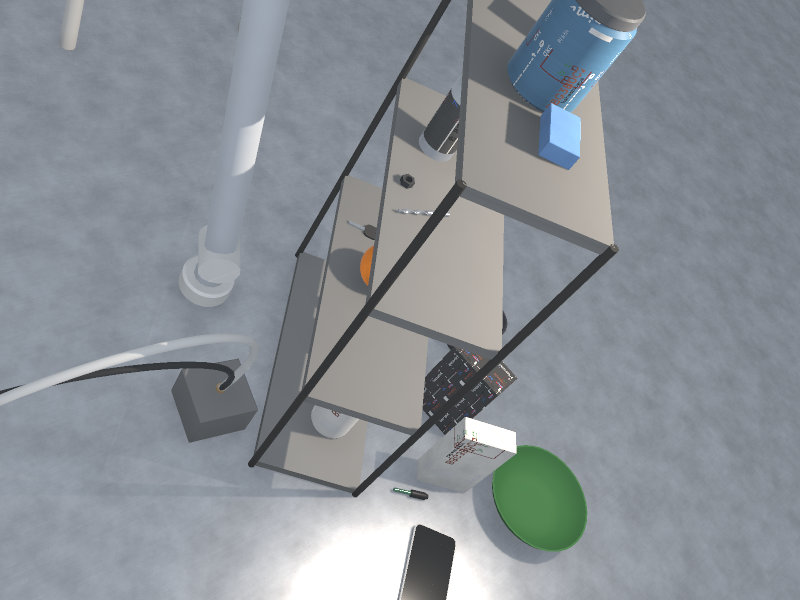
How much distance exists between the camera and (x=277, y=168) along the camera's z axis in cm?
158.1

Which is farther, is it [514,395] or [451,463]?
[514,395]

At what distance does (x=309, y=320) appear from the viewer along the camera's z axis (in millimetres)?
1399

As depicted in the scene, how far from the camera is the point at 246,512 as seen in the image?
1.18 metres

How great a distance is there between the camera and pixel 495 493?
53.65 inches

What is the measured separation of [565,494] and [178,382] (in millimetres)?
676

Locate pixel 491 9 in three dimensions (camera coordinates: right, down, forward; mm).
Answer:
(104, -331, 949)

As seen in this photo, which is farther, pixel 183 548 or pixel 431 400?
pixel 431 400

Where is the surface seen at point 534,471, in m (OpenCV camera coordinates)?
(0.231, 0.295, 1.433)

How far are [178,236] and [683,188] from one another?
137.5cm

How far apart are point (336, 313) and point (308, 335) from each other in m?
0.23

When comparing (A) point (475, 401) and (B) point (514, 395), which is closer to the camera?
(A) point (475, 401)

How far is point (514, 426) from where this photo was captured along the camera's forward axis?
1486 mm

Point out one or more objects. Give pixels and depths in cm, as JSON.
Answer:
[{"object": "bowl", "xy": [540, 499], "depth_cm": 141.7}]

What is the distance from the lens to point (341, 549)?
1.22 meters

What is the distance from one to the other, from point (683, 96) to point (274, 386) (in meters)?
1.72

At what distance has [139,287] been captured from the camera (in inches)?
51.54

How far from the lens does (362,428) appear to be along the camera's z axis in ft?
4.35
